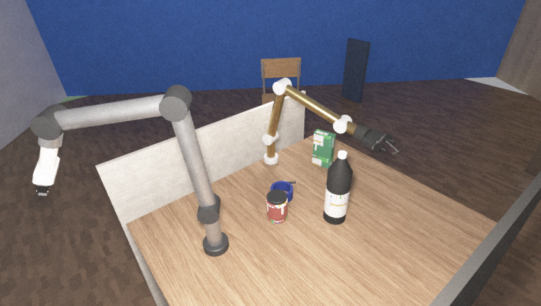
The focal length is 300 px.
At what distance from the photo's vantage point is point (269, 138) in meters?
1.426

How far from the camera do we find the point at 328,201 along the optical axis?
3.707 ft

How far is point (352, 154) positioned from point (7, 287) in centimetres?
237.9

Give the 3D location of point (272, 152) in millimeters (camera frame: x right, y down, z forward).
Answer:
(8, -5, 1486)

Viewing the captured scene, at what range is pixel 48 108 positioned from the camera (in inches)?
31.75

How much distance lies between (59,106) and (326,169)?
1090mm

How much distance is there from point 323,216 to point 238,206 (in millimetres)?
355

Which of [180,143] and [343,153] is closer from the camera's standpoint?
[180,143]

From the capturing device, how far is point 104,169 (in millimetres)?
1215

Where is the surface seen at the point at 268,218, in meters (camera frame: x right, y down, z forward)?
(-0.009, 0.262, 1.196)

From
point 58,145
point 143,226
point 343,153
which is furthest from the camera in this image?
point 143,226

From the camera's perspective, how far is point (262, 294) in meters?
0.950

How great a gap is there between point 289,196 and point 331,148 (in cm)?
31.6

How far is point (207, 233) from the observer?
3.380 ft

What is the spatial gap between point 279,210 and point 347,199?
258 millimetres

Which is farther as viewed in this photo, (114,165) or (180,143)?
(114,165)

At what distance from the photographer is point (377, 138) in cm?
113.1

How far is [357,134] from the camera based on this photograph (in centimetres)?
115.8

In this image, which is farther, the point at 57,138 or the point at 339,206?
the point at 339,206

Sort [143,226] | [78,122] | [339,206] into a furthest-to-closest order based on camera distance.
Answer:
1. [143,226]
2. [339,206]
3. [78,122]

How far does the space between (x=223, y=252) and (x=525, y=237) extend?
2.361 m

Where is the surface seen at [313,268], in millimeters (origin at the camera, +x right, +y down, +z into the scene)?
(146, 390, 1022)

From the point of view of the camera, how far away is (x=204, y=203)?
0.946 metres
